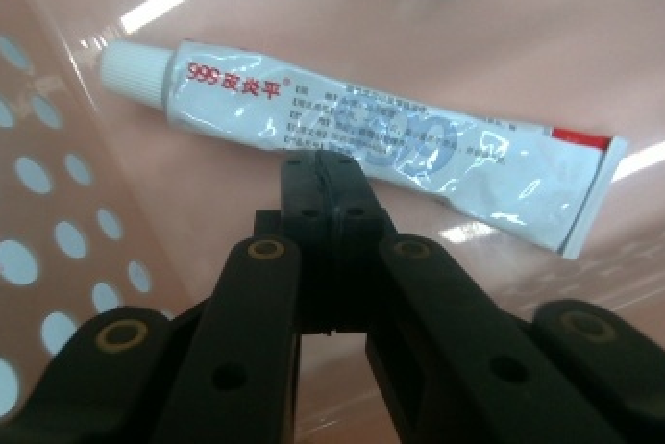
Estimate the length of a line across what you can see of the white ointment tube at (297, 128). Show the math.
True span ≈ 14.0 cm
Edge pixels: (102, 83), (602, 200)
Apparent span = √((602 − 102)² + (200 − 83)²) = 514 px
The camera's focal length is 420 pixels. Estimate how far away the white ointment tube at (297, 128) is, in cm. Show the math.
Distance = focal length × true span ÷ apparent span = 420 × 14.0 ÷ 514 = 11.4 cm
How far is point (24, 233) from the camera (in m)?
0.077
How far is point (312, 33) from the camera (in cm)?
11.4
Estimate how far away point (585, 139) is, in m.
0.110
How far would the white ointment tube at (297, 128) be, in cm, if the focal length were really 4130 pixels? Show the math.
Distance = focal length × true span ÷ apparent span = 4130 × 14.0 ÷ 514 = 112.5 cm
